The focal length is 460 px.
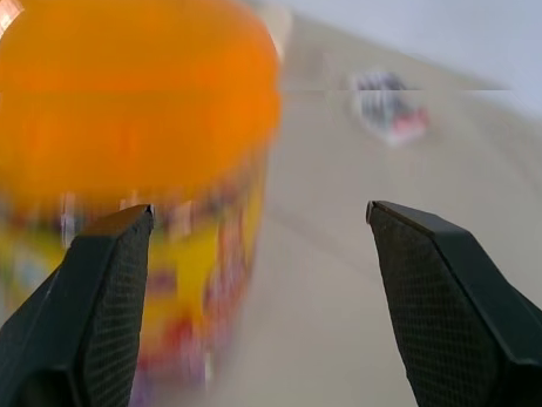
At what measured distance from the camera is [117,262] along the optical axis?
0.072 m

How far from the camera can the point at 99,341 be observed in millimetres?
62

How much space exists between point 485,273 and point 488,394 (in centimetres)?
1.6

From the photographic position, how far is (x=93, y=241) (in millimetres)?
74

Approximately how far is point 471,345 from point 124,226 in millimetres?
57

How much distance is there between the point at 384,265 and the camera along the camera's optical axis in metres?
0.100

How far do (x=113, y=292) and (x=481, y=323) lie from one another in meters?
0.052

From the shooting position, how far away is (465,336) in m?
0.067

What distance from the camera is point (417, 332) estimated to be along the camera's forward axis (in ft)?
0.267

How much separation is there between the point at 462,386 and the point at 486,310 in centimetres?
1.2

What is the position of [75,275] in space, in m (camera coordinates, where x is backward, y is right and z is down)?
(-0.067, -0.029, 0.011)

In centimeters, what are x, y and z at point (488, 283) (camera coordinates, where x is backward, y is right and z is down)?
(-6.8, 3.1, 1.1)

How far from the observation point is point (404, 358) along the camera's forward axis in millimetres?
88

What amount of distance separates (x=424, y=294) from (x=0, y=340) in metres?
0.064

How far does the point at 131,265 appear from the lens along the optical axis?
0.261 feet

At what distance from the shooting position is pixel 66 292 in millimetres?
64

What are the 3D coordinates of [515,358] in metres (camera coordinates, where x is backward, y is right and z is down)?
(-0.059, 0.030, 0.019)
